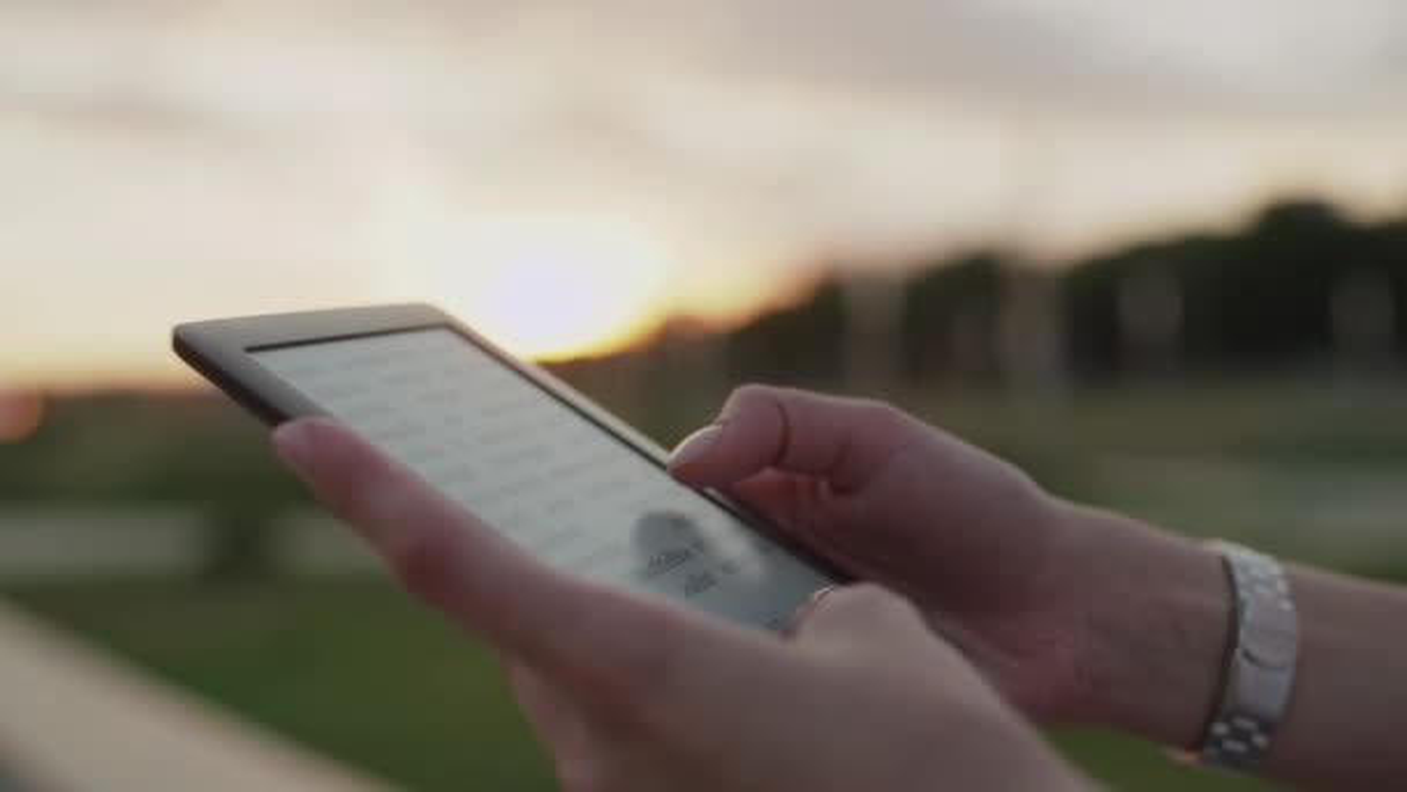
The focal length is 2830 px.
The span of the wristwatch from edge to edge is 17 mm.
Relative to the camera, the wristwatch sits at a depth of 726 mm.
